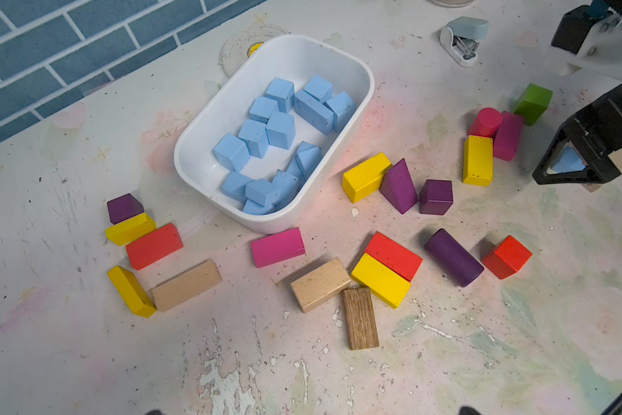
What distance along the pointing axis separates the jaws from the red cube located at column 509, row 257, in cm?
Along where the gripper points, the separation between its tips and the red cube located at column 509, row 257 is 21.0 cm.
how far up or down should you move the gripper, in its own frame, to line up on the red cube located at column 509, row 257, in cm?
For the arm to point straight at the red cube located at column 509, row 257, its up/down shift in the end effector's frame is 6.2 cm down.
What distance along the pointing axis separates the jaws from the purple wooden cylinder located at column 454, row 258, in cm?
Along where the gripper points, the separation between its tips and the purple wooden cylinder located at column 454, row 258 is 21.0 cm.
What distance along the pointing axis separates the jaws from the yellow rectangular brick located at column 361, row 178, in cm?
Along where the gripper points, the separation between its tips and the yellow rectangular brick located at column 361, row 178 is 28.5 cm.
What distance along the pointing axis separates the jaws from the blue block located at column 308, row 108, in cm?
Along where the gripper points, the separation between its tips and the blue block located at column 308, row 108 is 36.0 cm.
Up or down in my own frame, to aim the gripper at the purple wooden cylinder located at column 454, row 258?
In gripper coordinates, pointing straight at the purple wooden cylinder located at column 454, row 258 requires the gripper to move down.
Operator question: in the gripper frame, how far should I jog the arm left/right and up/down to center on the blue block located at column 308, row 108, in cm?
To line the gripper up with the blue block located at column 308, row 108 in its own frame, it should move 0.1 cm to the left and 6.5 cm up.
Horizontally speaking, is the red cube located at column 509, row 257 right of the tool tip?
yes
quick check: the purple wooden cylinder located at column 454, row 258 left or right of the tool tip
To grasp the purple wooden cylinder located at column 454, row 258, the jaws have to slide right.
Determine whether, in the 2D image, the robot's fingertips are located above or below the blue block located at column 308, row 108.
The robot's fingertips appear below the blue block located at column 308, row 108 in the 2D image.
